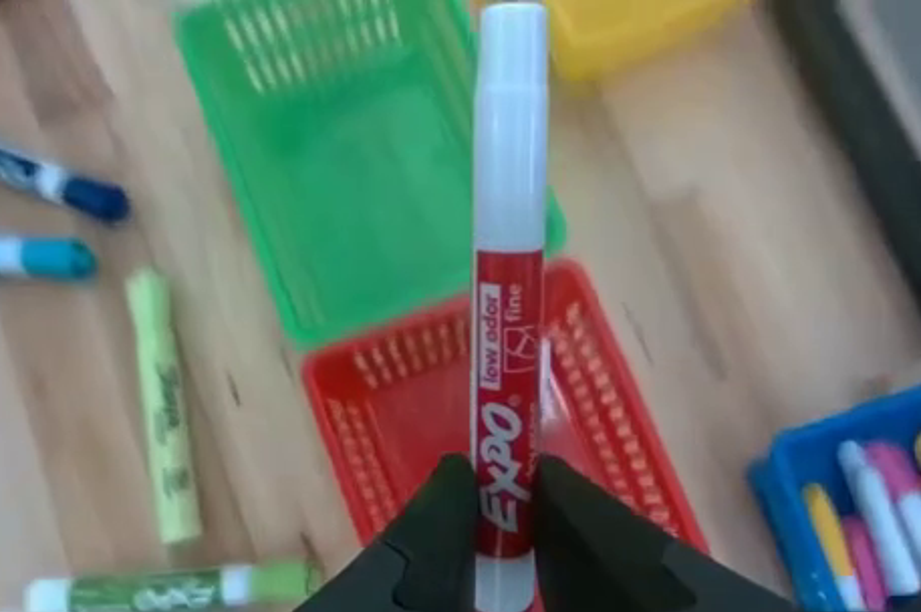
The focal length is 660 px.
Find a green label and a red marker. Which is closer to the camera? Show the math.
Green label: pixel (184, 592), depth ≈ 26.8 cm
Red marker: pixel (510, 107), depth ≈ 8.4 cm
Depths: 8.4 < 26.8
Answer: red marker
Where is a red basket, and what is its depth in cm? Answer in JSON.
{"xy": [385, 381], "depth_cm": 28.5}
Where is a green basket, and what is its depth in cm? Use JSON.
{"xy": [331, 79], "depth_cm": 31.6}
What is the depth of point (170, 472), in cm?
27.6
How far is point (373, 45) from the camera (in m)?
0.311
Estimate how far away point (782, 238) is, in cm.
30.7
